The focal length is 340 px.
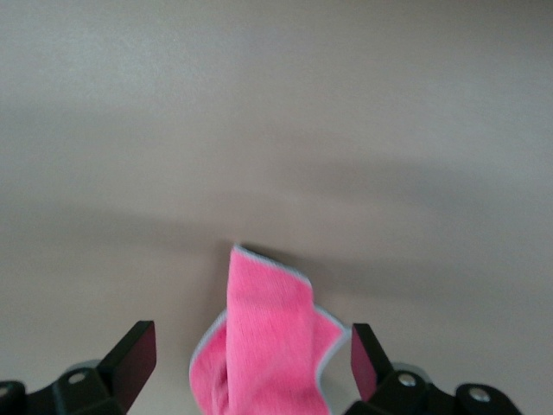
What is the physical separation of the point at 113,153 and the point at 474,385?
289 mm

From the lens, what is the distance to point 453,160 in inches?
11.21

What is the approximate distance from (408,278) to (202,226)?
197 millimetres

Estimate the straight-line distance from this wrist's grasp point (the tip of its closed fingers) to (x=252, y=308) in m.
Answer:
0.119

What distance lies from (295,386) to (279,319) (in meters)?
0.074

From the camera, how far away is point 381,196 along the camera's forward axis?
29.3 cm

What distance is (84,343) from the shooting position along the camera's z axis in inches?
13.11

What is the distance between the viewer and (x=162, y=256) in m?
0.308

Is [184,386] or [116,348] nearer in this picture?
[116,348]

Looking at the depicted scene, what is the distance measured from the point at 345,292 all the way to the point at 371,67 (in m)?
0.200

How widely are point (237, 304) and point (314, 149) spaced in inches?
5.73

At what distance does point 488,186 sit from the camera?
29.1 cm

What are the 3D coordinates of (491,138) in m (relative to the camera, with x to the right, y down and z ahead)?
(0.179, -0.059, 0.280)

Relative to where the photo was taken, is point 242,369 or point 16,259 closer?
point 242,369

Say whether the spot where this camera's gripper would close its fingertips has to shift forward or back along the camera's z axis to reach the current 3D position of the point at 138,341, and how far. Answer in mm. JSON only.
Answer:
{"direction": "back", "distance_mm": 32}

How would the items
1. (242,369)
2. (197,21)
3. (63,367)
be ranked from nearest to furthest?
(197,21), (242,369), (63,367)

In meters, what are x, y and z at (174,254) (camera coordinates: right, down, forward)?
(-0.096, 0.042, 0.308)

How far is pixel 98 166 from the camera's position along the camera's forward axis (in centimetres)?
28.6

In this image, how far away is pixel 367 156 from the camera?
0.284 m

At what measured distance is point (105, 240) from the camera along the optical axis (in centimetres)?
30.4

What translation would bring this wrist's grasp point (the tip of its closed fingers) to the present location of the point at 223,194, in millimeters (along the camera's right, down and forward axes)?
(-38, -73, 129)

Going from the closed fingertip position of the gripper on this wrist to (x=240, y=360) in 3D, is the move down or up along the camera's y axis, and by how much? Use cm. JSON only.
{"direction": "down", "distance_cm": 6.7}

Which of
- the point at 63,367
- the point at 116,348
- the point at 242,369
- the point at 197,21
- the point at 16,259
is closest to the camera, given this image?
the point at 116,348

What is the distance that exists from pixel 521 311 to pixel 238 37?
0.362 metres

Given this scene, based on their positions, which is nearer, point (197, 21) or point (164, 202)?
point (197, 21)

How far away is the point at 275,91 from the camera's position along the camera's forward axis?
0.270 metres

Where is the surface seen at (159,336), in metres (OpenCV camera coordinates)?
(-0.119, 0.128, 0.332)
